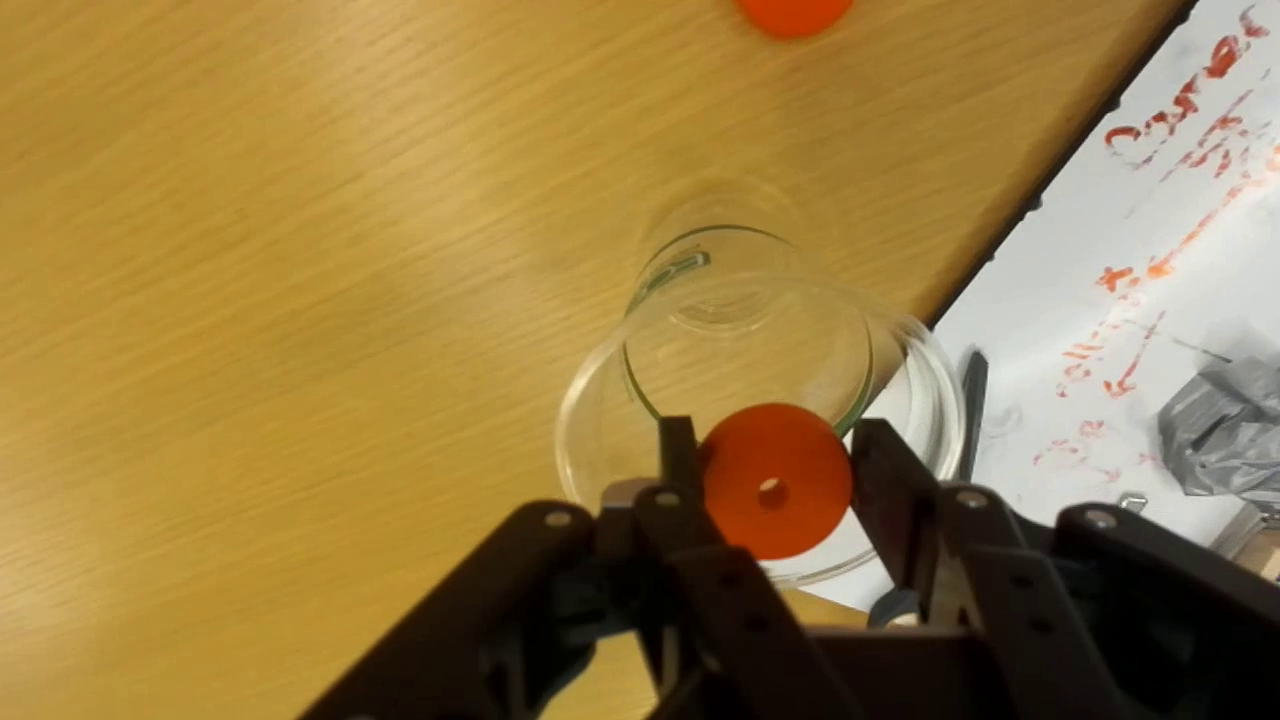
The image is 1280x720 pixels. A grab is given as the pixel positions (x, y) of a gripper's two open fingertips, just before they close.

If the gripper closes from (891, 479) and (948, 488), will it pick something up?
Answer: No

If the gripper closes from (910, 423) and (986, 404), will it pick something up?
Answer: Yes

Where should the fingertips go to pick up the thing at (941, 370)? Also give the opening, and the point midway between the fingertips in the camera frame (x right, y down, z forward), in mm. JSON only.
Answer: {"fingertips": [[913, 407], [982, 380]], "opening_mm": 27, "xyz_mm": [117, 11, 280]}

